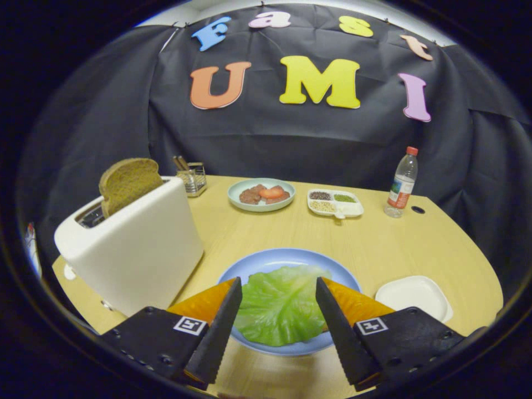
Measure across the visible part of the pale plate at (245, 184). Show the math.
True size ≈ 20.1 cm
Edge pixels: (228, 195), (294, 195)
Size in the image = 294 - 228 = 66 px
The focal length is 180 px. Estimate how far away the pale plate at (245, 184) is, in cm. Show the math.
Distance from the camera = focal length * true size / size in the image = 180 * 20.1 / 66 = 54.8 cm
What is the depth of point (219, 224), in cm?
39.9
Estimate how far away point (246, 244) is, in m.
0.341
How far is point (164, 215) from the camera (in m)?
0.184
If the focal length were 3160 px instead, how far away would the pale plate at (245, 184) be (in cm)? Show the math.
Distance from the camera = focal length * true size / size in the image = 3160 * 20.1 / 66 = 962.4 cm
